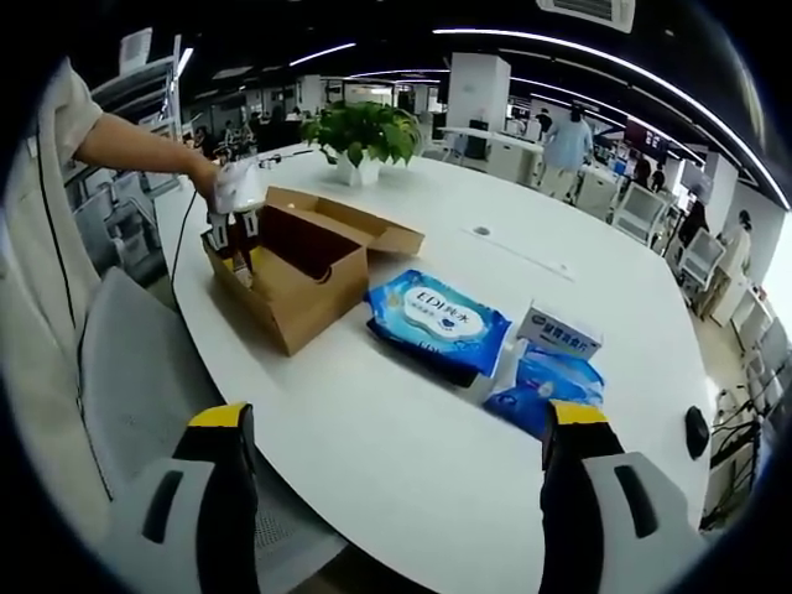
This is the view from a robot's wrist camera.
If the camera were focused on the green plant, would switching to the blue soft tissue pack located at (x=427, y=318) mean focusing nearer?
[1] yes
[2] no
[1]
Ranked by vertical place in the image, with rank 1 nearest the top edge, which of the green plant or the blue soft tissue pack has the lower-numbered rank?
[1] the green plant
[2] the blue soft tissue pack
[1]
